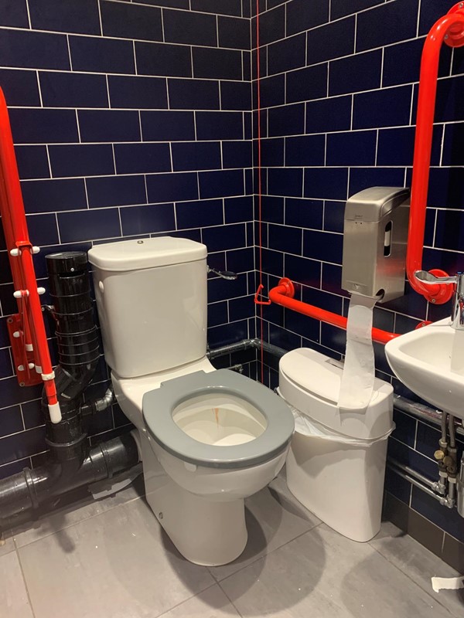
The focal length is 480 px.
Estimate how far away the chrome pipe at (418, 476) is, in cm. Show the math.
Endpoints: (388, 465), (444, 490)
Physical size ≈ 19.3 cm
Size in pixels = sqrt((444 - 388)^2 + (490 - 465)^2) = 61 px
Distance = focal length * physical size / size in pixels = 480 * 19.3 / 61 = 151.9 cm
